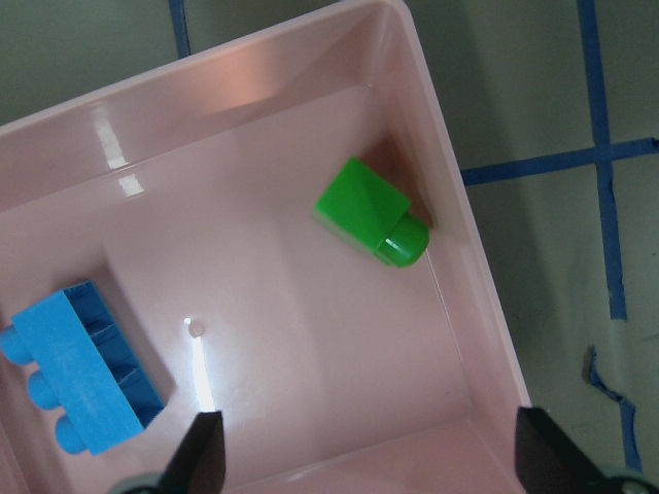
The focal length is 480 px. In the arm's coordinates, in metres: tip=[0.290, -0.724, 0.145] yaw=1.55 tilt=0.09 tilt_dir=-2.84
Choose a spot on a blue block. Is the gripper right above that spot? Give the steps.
Blue block: at (90, 375)
Spot straight below the gripper: (357, 331)
Gap right in the picture ≈ -0.154 m
Gap up in the picture ≈ -0.016 m
Picture right, in the arm's axes = (cos(yaw), sin(yaw)) = (cos(1.55), sin(1.55)) = (0.021, 1.000)
Picture up, in the arm's axes = (-sin(yaw), cos(yaw)) = (-1.000, 0.021)
Move = gap right * picture right + gap up * picture up = -0.154 * (0.021, 1.000) + (-0.016) * (-1.000, 0.021) = (0.013, -0.154) m
New position = tip + move = (0.290, -0.724) + (0.013, -0.154) = (0.303, -0.878) m
Length of the move = sqrt(0.013^2 + (-0.154)^2) = 0.155 m
Lined up (within 0.02 m)? 0.155 >= 0.02, so no
